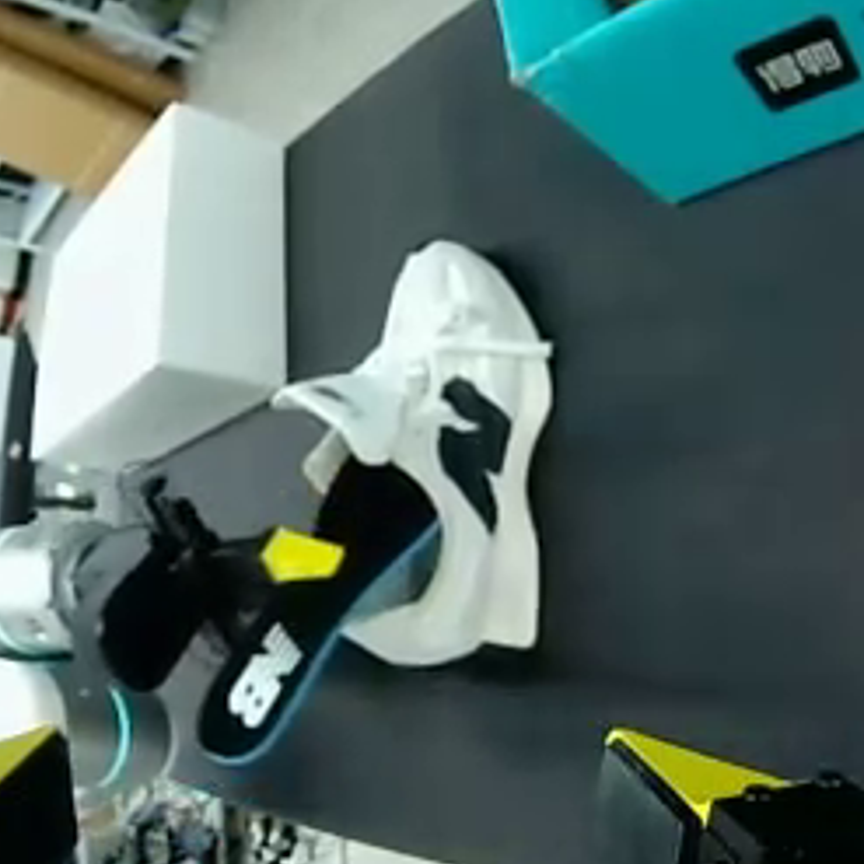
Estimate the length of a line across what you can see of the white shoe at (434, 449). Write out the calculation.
Physical span ≈ 23.8 cm
Endpoints: (388, 304), (495, 641)
Span in pixels = √((495 − 388)² + (641 − 304)²) = 354 px
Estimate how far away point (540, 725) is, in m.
0.439
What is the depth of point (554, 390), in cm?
46.6
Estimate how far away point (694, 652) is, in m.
0.366
